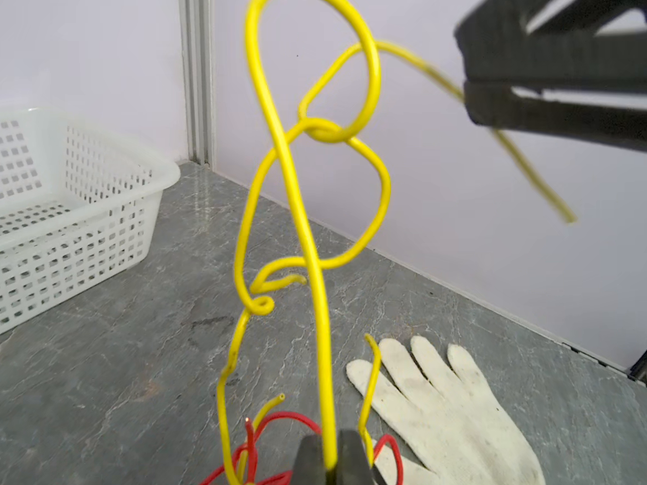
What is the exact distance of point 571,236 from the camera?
17.29 inches

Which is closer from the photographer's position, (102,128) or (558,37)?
(558,37)

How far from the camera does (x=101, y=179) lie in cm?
45.0

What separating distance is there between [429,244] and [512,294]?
0.125 m

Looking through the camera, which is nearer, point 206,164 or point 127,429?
point 127,429

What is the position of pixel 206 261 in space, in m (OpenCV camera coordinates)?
(-0.138, 0.021, 0.441)

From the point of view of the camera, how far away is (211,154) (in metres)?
0.697

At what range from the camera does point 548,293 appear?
480mm

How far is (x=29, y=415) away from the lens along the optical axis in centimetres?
27.4

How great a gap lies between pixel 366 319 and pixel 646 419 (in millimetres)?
277

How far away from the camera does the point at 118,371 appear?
31.2 centimetres

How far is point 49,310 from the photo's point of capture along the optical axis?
1.154 feet

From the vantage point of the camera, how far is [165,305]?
14.86 inches

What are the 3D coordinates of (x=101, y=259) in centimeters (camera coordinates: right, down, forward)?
(-21.4, 1.6, 36.0)

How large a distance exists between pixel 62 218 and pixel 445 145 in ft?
1.358

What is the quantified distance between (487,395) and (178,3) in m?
0.644

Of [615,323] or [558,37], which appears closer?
[558,37]

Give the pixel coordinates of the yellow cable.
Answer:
(383, 187)
